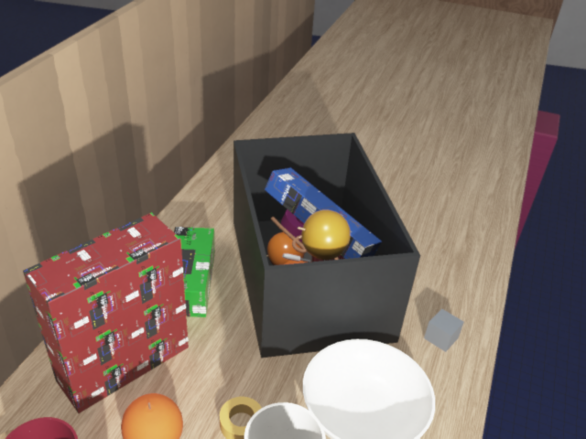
**Question:** Estimate, in the real 3D scene, the distance from the box seen at [111, 308] to the block seen at [443, 330].
A. 7.3 cm B. 13.5 cm C. 45.5 cm D. 24.8 cm
**Answer:** C. 45.5 cm

**Question:** For the log: distance between the spot at pixel [127, 212] and the spot at pixel [374, 162]?
A. 54.7 cm B. 28.9 cm
**Answer:** A. 54.7 cm

**Question:** Which has the larger depth value, the box seen at [111, 308] or the block seen at [443, 330]?
A. the box B. the block
**Answer:** B. the block

**Question:** Assess if the spot at pixel [62, 381] is at a larger distance from the camera than the spot at pixel [330, 180].
A. Yes B. No
**Answer:** B. No

**Question:** Which one's further back, the spot at pixel [127, 212] or the spot at pixel [220, 274]?
A. the spot at pixel [127, 212] B. the spot at pixel [220, 274]
**Answer:** A. the spot at pixel [127, 212]

**Question:** is the spot at pixel [296, 54] nearer to camera compared to the spot at pixel [374, 162]
A. Yes B. No
**Answer:** B. No

**Question:** What is the distance between the spot at pixel [250, 175] and the spot at pixel [220, 274], measured point to point?
A. 8.2 cm B. 17.3 cm C. 36.3 cm
**Answer:** B. 17.3 cm

**Question:** Taking depth into account, what's the distance between the spot at pixel [62, 381] and the spot at pixel [296, 54]?
A. 330.4 cm B. 162.4 cm C. 79.8 cm
**Answer:** B. 162.4 cm

